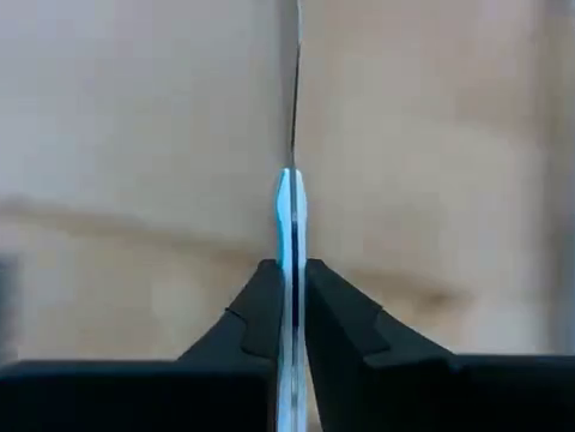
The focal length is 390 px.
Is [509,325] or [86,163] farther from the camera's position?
[509,325]

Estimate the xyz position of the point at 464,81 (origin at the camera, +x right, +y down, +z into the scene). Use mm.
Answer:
(49, -38, 111)

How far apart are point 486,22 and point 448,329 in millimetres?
89

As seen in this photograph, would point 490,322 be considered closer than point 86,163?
No

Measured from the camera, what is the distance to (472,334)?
0.12m

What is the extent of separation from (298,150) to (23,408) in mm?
87

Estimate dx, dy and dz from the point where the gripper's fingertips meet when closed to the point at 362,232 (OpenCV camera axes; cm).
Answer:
(1.7, -1.4, 0.5)

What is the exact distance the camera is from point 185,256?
109 mm

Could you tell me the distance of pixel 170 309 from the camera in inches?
4.38

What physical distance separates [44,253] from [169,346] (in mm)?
44

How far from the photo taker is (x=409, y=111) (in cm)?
11.1

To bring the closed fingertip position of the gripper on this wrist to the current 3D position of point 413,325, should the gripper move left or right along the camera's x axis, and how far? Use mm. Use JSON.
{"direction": "right", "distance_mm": 34}

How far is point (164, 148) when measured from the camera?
104 millimetres

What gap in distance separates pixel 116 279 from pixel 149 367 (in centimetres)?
8.1

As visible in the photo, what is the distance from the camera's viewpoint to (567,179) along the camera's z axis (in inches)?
4.69

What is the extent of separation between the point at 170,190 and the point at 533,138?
105 millimetres

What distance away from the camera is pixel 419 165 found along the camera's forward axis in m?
0.11

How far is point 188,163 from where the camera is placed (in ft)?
0.35

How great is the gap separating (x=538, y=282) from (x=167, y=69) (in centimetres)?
12.6

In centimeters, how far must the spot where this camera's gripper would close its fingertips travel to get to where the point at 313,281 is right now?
2.1

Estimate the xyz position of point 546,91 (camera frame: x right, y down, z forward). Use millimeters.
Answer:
(74, -35, 114)

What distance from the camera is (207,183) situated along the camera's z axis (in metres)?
0.11

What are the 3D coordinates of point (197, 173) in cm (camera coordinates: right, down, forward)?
(-2.5, -1.2, 10.6)

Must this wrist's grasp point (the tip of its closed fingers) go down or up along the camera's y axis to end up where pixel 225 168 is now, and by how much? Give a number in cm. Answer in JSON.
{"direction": "up", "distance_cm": 3.2}

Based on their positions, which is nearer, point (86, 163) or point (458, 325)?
point (86, 163)
